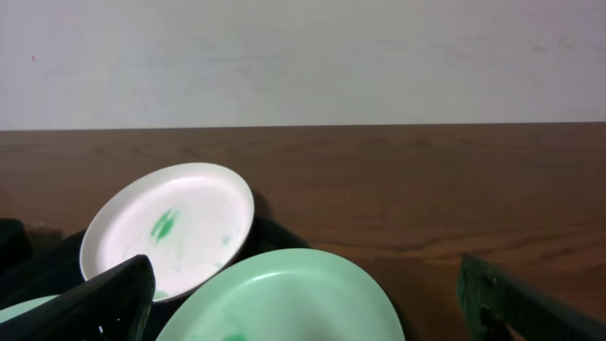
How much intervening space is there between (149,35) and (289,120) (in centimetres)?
30.4

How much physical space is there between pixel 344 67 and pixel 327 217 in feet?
0.94

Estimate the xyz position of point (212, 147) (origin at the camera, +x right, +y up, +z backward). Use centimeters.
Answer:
(-16.0, 4.0, -56.1)

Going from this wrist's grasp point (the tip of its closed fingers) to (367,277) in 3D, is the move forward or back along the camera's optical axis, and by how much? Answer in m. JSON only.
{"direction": "forward", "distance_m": 0.151}

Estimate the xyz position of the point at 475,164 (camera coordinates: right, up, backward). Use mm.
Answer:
(246, 7, -427)

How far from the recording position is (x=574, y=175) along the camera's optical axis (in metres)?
0.38

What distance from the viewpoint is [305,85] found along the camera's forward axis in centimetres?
55.9

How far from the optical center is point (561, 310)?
6.1 centimetres

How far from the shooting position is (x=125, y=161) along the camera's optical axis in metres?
0.55

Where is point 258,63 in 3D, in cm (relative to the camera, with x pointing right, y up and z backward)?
(-7.5, 19.0, -55.5)

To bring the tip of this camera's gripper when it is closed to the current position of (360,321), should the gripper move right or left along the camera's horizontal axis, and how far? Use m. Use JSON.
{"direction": "right", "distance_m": 0.045}

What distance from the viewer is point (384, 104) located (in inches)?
21.57

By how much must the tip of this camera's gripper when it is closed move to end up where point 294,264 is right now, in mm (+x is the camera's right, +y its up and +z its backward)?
(-4, -49, -176)

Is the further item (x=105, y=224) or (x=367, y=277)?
(x=105, y=224)

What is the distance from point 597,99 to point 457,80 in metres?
0.21

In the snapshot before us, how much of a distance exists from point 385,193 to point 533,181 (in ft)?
0.60

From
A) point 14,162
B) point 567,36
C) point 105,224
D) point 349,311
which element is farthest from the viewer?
point 14,162

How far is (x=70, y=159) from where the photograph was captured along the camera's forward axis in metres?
0.58

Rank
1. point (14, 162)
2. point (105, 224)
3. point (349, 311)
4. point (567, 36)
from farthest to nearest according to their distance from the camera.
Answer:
1. point (14, 162)
2. point (567, 36)
3. point (105, 224)
4. point (349, 311)

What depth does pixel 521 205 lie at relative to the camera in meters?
0.35

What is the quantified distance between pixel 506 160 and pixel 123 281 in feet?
1.58

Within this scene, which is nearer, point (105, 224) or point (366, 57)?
point (105, 224)

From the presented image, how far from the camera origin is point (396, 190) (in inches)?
15.57

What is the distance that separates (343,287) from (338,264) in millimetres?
19

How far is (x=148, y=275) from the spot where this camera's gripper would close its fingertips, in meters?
0.05

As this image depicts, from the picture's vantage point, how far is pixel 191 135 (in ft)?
2.02

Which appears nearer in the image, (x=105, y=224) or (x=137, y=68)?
(x=105, y=224)
